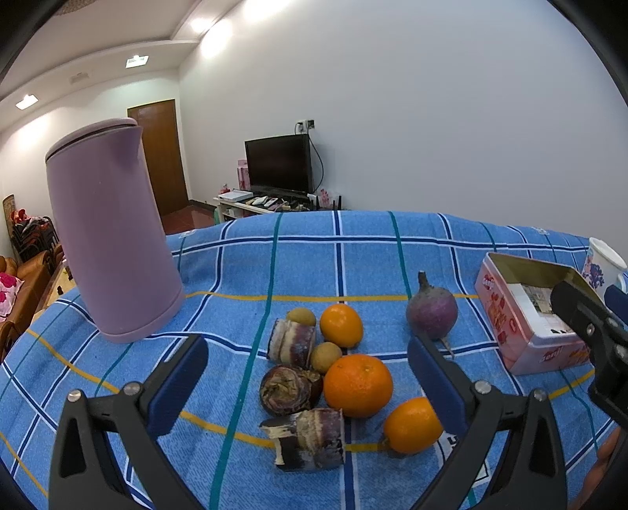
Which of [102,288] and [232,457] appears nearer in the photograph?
[232,457]

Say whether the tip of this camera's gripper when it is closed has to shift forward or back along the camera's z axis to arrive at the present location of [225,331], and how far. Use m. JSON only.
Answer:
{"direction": "forward", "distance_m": 0.083}

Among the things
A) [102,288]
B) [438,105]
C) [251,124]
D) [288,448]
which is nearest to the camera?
[288,448]

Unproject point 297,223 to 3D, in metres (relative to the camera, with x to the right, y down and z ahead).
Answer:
(-0.013, -0.060, 0.315)

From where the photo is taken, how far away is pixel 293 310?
21.6 cm

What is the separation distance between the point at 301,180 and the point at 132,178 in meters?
1.600

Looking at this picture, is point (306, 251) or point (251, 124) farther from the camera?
point (251, 124)

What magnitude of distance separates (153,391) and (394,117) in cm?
151.0

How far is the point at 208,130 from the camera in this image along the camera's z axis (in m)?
2.636

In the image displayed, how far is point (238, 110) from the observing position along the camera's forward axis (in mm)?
2059

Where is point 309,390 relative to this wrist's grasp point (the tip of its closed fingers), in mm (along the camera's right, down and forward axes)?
(1, 46, 14)

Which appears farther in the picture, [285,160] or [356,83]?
[285,160]

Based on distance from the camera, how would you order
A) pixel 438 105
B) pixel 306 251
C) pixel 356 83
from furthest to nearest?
pixel 356 83
pixel 438 105
pixel 306 251

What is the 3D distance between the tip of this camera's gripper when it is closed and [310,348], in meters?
0.050

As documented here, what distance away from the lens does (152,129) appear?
2952mm

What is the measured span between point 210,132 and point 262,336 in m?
3.296

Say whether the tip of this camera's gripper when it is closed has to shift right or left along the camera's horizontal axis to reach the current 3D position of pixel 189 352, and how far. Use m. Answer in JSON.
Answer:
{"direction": "left", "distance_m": 0.050}

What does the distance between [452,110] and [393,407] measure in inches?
53.52

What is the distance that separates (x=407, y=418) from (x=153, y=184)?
4.508m

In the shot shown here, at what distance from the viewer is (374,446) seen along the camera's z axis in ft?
0.397

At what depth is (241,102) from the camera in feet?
6.461

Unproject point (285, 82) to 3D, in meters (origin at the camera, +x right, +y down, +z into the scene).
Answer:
(-0.179, -1.512, 1.513)

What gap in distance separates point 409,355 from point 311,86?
1.879 metres

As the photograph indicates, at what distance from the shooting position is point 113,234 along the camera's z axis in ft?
0.564

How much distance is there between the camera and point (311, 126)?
5.104 feet

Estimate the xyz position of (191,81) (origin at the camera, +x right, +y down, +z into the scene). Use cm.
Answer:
(-179.4, -288.8, 253.3)

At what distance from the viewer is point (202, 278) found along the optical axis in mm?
304
